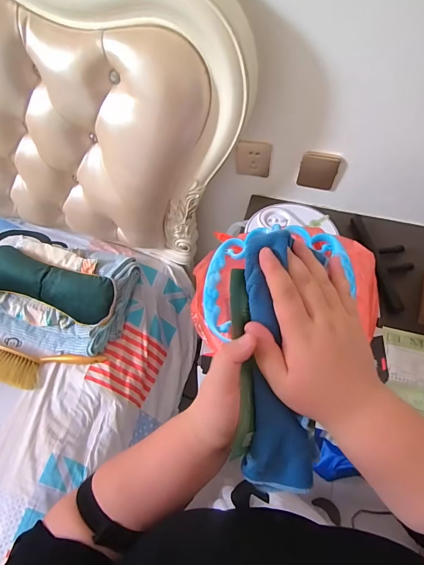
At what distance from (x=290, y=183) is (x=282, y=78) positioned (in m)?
0.25

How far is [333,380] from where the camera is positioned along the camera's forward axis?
10.45 inches

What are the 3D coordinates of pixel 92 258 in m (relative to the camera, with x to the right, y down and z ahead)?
(-0.363, -0.066, 1.033)

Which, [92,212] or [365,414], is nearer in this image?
[365,414]

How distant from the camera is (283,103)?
2.718 feet

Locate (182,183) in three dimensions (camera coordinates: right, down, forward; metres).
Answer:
(-0.076, -0.239, 0.881)

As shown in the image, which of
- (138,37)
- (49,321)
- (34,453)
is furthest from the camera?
(49,321)

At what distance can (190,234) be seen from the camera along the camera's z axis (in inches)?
40.20

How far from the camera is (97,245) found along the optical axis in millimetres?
1151

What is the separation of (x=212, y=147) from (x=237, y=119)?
8.1 cm

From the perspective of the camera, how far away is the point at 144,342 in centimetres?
98.3

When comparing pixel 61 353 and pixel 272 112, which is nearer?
pixel 272 112

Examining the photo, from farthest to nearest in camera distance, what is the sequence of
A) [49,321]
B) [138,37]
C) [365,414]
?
1. [49,321]
2. [138,37]
3. [365,414]

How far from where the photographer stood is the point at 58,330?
956mm

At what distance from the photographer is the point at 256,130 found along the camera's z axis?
0.88 m

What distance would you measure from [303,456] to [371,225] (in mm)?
752

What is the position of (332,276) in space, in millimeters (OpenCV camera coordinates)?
(101, -3, 303)

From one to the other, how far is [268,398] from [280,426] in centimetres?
2.7

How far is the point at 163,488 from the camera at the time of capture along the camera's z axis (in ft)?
0.89

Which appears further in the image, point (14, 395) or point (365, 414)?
point (14, 395)

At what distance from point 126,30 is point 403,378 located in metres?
0.81

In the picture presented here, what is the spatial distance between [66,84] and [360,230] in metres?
0.74

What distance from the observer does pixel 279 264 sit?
278mm
